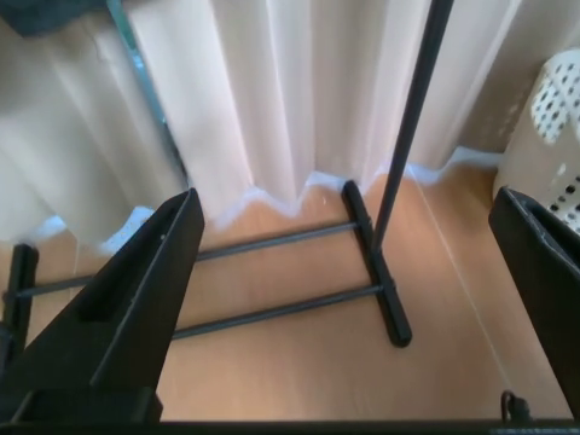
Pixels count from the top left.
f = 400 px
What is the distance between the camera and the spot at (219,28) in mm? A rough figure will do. Roughly 621 millimeters.
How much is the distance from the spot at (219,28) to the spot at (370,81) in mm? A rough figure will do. About 271 millimeters apart.
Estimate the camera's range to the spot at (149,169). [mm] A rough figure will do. 763 millimeters, roughly.
